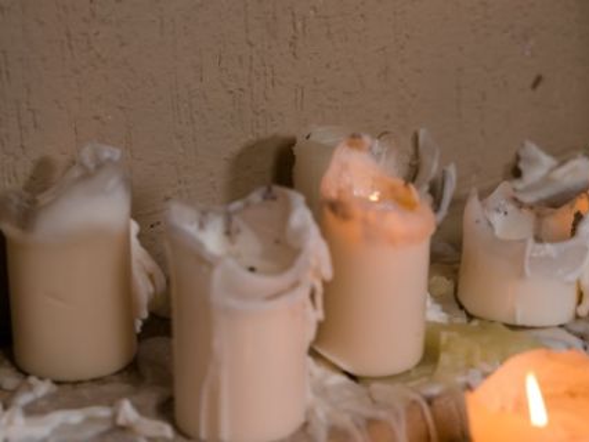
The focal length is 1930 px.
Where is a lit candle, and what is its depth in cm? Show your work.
Position in the image: (372, 265)
Endpoints: (364, 136), (378, 373)
Apparent span = sqrt((378 - 364)**2 + (373 - 136)**2) = 237 px
Real span ~ 12.5 cm
Distance from the camera = focal length * real span / apparent span = 1930 * 12.5 / 237 = 101.8 cm
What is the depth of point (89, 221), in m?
0.989
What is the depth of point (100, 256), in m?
1.001
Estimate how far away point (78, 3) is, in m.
1.036
